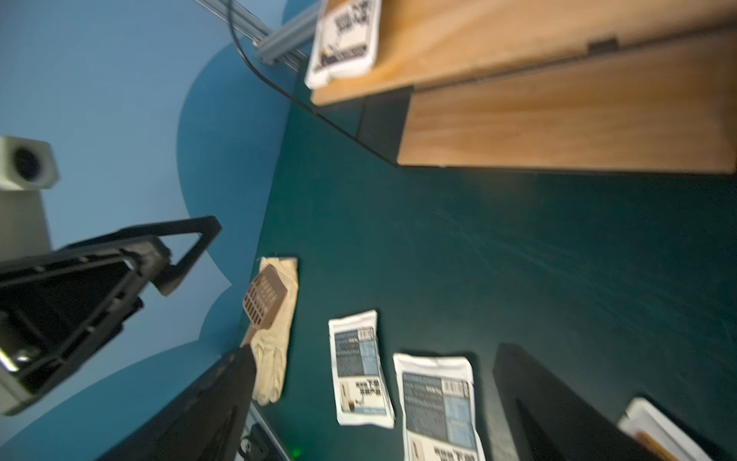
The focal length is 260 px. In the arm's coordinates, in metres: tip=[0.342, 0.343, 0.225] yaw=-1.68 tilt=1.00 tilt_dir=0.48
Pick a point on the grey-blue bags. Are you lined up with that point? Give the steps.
Grey-blue bags: at (437, 403)
Going straight down, the gripper lands at: (514, 335)
Gap right in the picture ≈ -0.083 m
Gap up in the picture ≈ -0.067 m
Picture right, in the arm's axes = (cos(yaw), sin(yaw)) = (cos(-1.68), sin(-1.68)) = (-0.109, -0.994)
Picture up, in the arm's axes = (-sin(yaw), cos(yaw)) = (0.994, -0.109)
Move = gap right · picture right + gap up · picture up = -0.083 · (-0.109, -0.994) + (-0.067) · (0.994, -0.109) = (-0.058, 0.090) m
New position = tip + move = (0.342, 0.343) + (-0.058, 0.090) = (0.284, 0.433) m
Distance to move = √((-0.058)² + 0.090²) = 0.107 m
Lined up (within 0.02 m)? 0.107 ≥ 0.02, so no
